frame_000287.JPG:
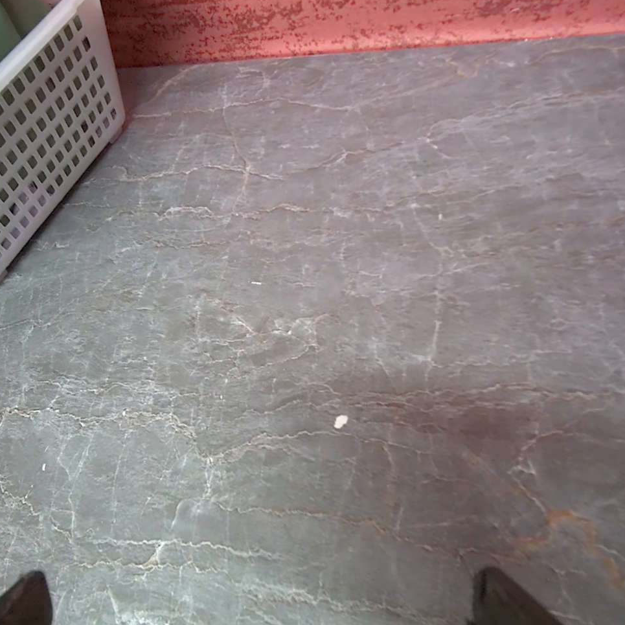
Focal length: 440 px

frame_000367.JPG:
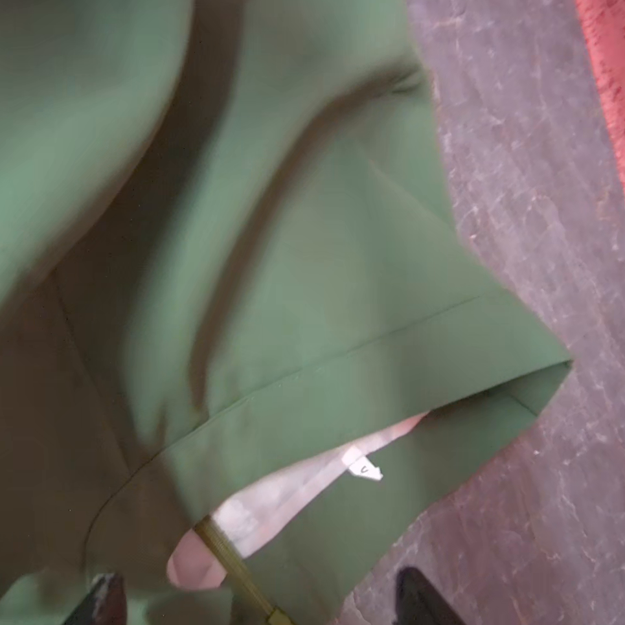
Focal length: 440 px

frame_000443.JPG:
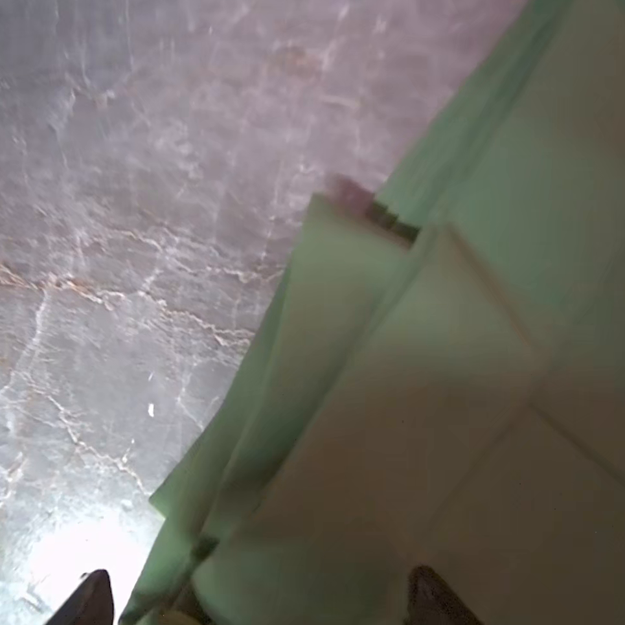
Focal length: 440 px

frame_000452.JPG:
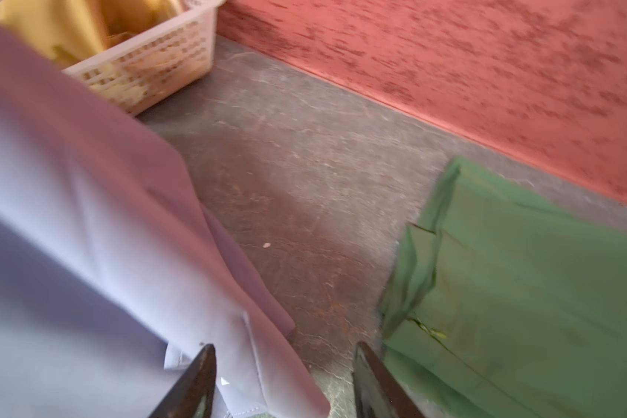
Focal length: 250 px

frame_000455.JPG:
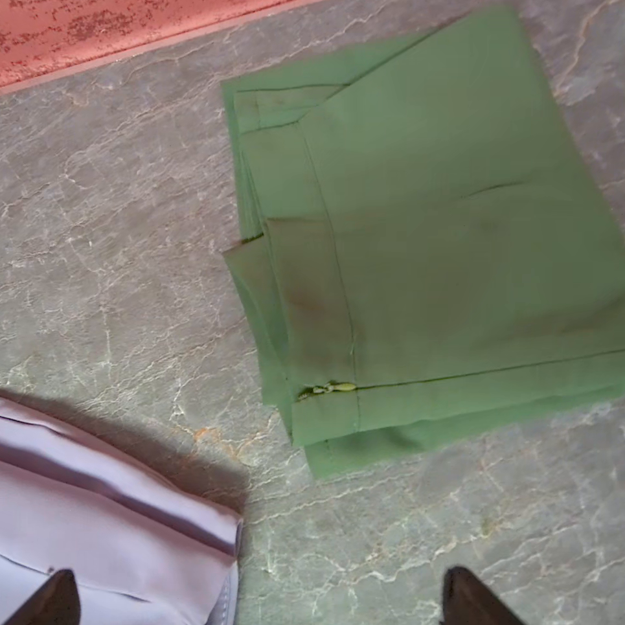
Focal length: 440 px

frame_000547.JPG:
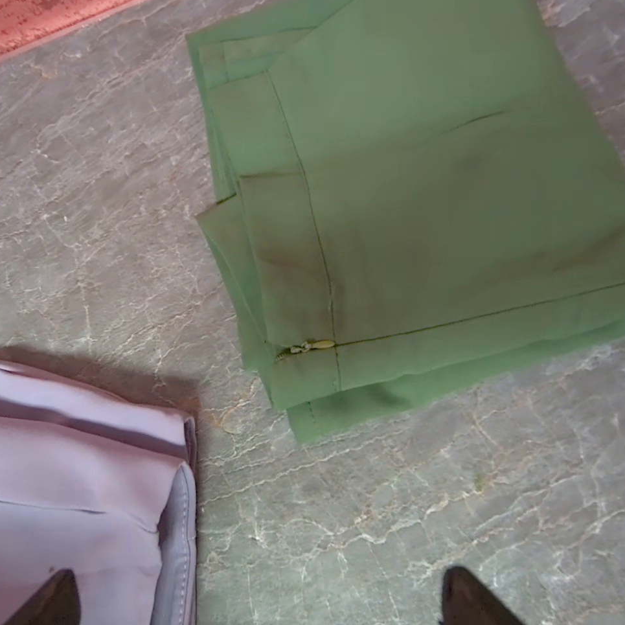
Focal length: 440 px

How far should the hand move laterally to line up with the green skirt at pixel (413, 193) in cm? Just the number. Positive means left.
-8.0
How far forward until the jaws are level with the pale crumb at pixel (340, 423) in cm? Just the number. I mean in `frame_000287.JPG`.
11.7
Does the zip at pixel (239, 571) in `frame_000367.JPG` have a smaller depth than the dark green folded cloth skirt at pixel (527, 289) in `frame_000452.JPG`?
yep
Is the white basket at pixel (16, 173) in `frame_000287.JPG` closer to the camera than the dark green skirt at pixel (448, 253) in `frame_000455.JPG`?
nope
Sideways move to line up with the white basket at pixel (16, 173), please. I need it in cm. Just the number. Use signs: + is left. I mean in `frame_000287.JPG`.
16.8
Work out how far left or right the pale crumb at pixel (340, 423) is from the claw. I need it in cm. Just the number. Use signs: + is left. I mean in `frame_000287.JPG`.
-4.2
